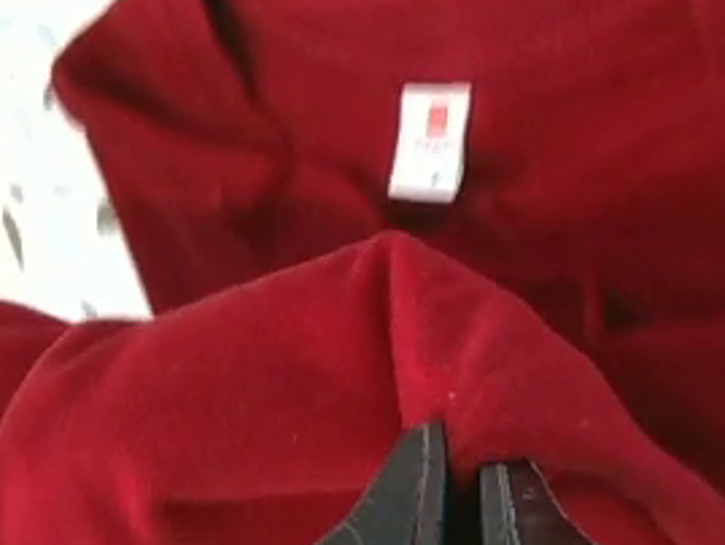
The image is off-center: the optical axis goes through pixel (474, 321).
Question: in camera coordinates (x right, y down, z forward), what is the position of the small white sewn label? use centimeters.
Answer: [-1.0, -5.0, 24.9]

